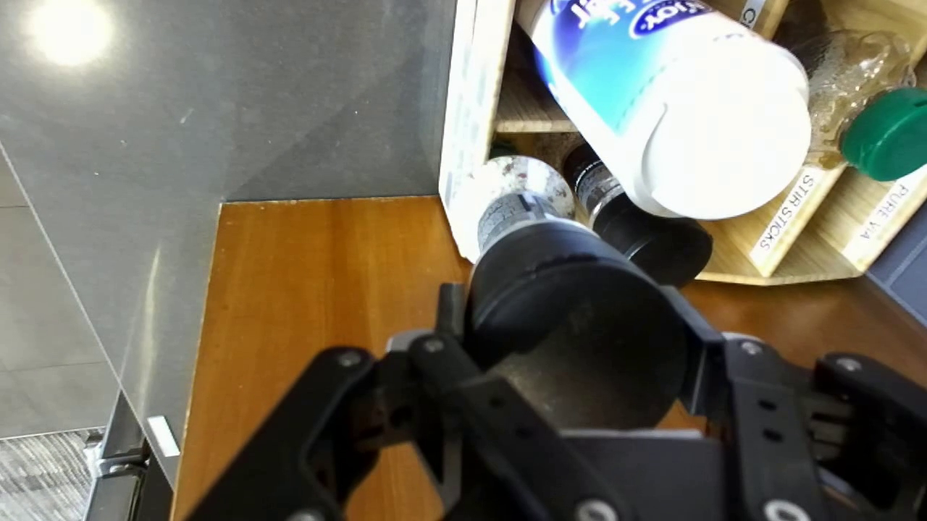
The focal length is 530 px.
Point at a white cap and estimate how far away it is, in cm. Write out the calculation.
Pixel: (722, 127)
Endpoints: (640, 101), (802, 162)
Span in the image = √((802 - 640)² + (162 - 101)²) = 173 px
Actual span ≈ 6.5 cm
Distance = focal length · actual span / span in the image = 530 · 6.5 / 173 = 19.9 cm
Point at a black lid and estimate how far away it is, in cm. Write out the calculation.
Pixel: (664, 243)
Endpoints: (611, 200), (700, 270)
Span in the image = √((700 - 611)² + (270 - 200)²) = 113 px
Actual span ≈ 6.7 cm
Distance = focal length · actual span / span in the image = 530 · 6.7 / 113 = 31.4 cm
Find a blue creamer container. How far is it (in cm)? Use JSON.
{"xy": [681, 92], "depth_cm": 19.4}
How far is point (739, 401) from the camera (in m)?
0.096
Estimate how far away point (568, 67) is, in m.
0.250
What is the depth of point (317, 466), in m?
0.088
